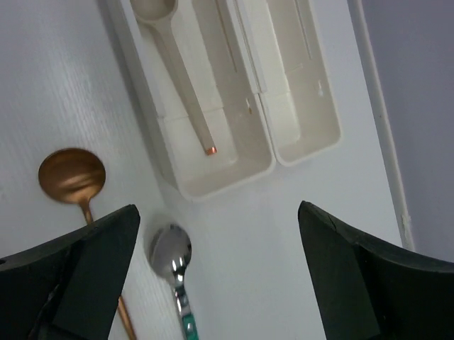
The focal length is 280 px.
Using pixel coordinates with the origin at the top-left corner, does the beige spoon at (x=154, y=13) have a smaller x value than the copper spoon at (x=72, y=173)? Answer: no
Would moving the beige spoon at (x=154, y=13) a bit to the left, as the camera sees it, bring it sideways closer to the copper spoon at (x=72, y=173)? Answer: yes
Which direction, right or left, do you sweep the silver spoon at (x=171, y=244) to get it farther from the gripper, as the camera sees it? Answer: left
